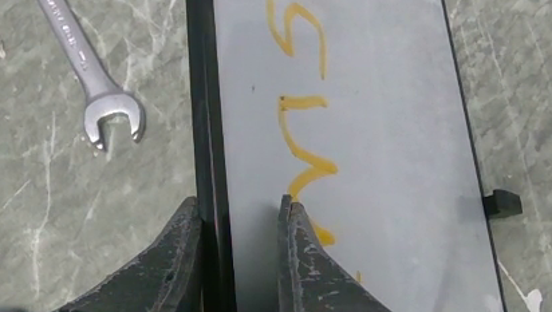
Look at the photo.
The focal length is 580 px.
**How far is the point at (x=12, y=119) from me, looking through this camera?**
0.421 m

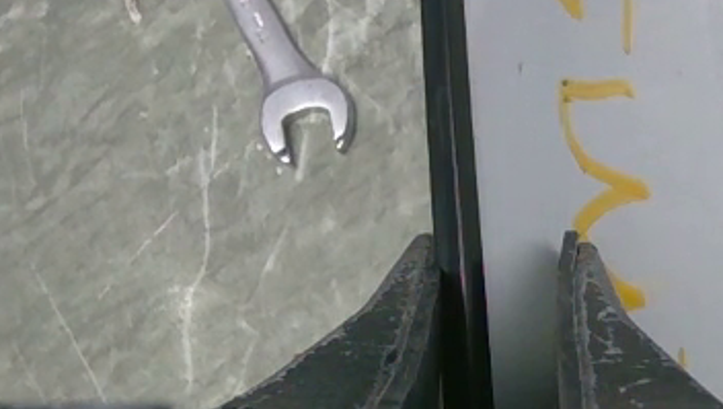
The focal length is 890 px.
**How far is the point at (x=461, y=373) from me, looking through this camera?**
0.119 m

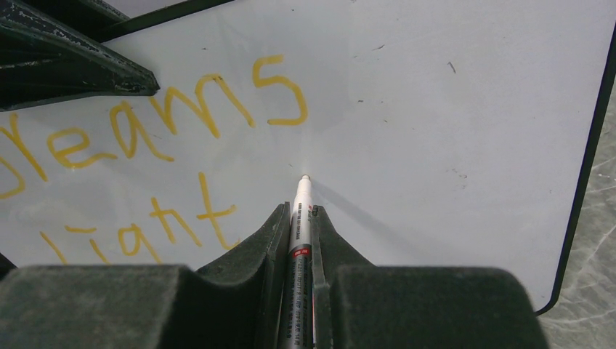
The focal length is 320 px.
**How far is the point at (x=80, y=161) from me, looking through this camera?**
0.194 m

